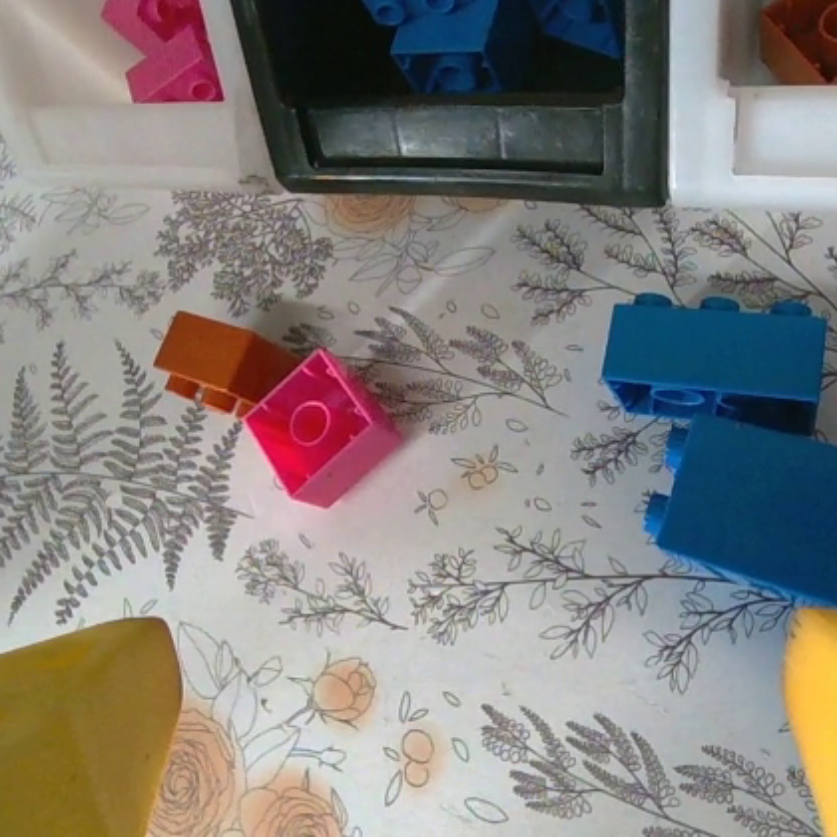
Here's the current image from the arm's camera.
[request] Suppose the arm on whichever side of the frame is closer handles the orange-brown brick at (x=218, y=361). Is that the left-side arm?
[reply] yes
[request] Which direction, left or right, do you sweep the pink brick at (x=317, y=425) to get it closer to the gripper, as the camera sees it?
[reply] right
